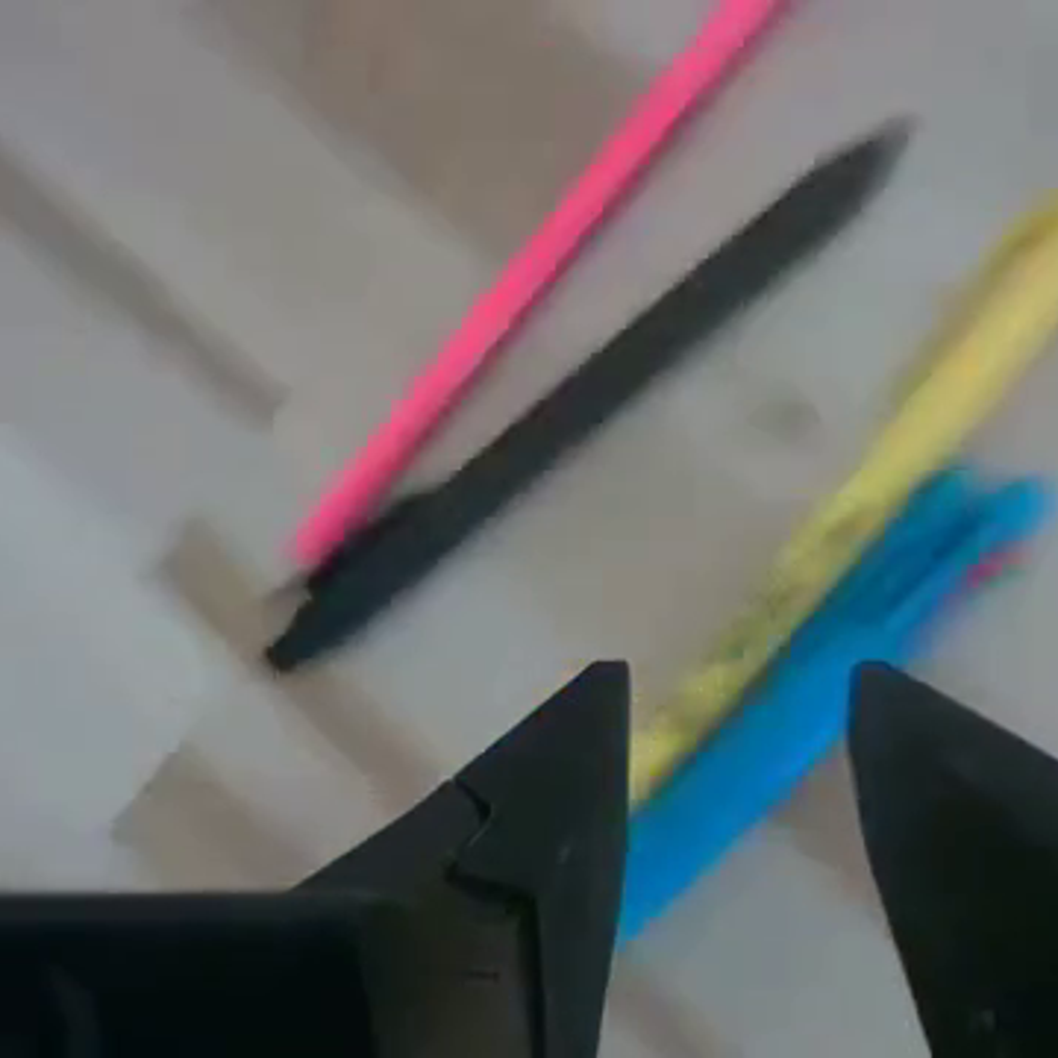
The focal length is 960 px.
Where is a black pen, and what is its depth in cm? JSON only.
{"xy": [424, 527], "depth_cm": 17.0}
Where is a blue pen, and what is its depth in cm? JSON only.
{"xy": [874, 618], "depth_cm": 15.8}
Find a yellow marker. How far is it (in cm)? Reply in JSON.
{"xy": [1056, 254], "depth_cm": 15.9}
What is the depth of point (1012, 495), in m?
0.160
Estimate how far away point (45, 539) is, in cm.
18.4
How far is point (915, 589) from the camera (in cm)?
15.8
